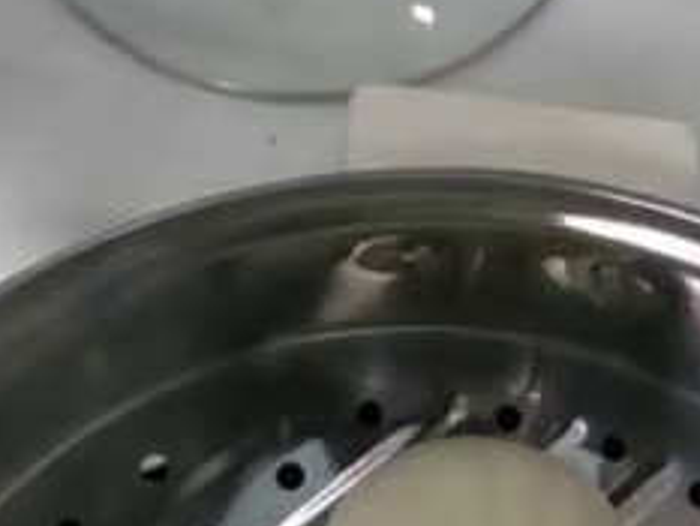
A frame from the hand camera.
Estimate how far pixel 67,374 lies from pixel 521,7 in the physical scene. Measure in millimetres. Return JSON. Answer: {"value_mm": 320}
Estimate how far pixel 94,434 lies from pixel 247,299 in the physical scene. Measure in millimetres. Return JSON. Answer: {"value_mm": 51}
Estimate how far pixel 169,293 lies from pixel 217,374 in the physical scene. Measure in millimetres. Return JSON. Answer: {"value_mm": 40}
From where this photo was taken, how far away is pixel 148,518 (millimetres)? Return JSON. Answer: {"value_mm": 236}
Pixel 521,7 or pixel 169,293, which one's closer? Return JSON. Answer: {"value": "pixel 169,293"}
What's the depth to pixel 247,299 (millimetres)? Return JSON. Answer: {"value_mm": 224}
